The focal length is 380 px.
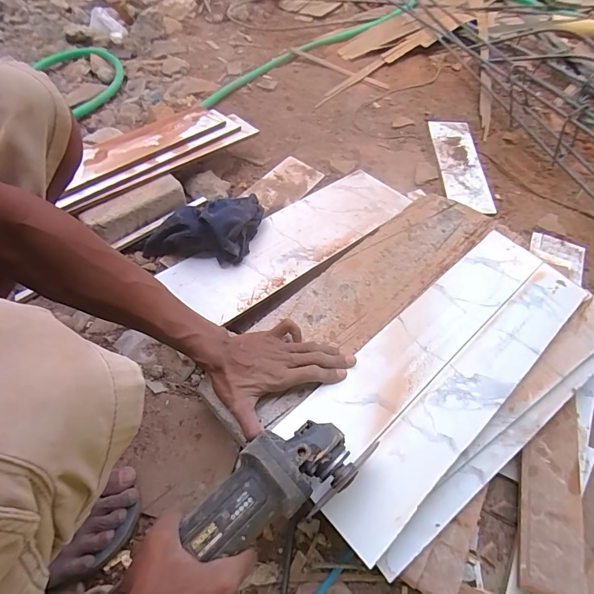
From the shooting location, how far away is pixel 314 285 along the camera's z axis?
56.6 centimetres

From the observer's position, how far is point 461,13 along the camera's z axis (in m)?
1.127

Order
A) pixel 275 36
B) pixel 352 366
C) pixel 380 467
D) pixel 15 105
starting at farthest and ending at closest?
pixel 275 36
pixel 352 366
pixel 380 467
pixel 15 105

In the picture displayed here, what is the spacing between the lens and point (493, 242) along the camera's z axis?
610 millimetres

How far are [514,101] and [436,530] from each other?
38.36 inches

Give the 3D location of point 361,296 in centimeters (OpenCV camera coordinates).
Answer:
(9.6, -0.1, 56.0)

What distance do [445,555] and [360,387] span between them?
210 millimetres

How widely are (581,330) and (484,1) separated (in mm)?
1278

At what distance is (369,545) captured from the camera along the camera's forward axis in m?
0.387

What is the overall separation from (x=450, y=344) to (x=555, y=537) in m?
0.246

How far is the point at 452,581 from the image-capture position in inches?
16.68

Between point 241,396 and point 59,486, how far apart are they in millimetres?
274

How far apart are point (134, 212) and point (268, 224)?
23.9 centimetres

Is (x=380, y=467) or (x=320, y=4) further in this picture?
(x=320, y=4)

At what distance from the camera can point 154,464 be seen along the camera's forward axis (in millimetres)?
513

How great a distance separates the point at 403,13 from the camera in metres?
1.045

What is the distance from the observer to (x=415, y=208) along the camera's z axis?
66.1cm

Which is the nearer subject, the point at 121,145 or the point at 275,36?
the point at 121,145

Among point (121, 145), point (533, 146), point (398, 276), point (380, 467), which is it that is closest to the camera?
point (380, 467)

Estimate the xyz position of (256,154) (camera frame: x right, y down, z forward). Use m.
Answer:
(-0.091, -0.322, 0.855)

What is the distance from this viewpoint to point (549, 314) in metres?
0.540

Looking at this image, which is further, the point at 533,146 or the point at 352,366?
the point at 533,146

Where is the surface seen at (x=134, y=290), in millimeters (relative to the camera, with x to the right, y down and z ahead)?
(-163, -6, 381)
